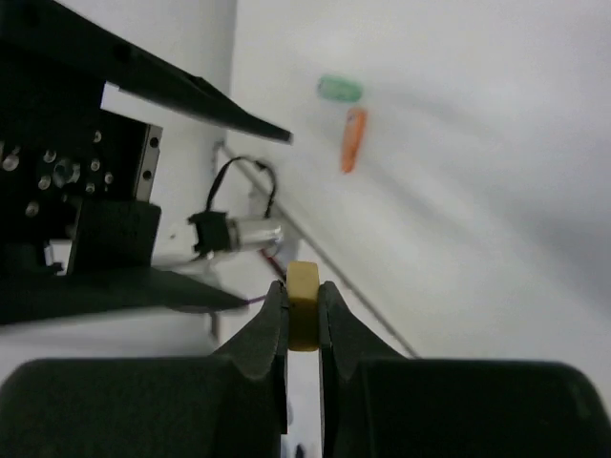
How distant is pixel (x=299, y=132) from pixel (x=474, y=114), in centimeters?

31.1 centimeters

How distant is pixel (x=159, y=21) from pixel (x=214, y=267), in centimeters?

60.6 centimeters

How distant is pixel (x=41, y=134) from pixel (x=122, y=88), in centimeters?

4.1 centimeters

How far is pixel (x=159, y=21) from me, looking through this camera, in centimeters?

75.0 centimeters

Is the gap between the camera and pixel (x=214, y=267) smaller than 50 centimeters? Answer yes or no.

no

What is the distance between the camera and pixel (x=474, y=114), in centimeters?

34.7 centimeters

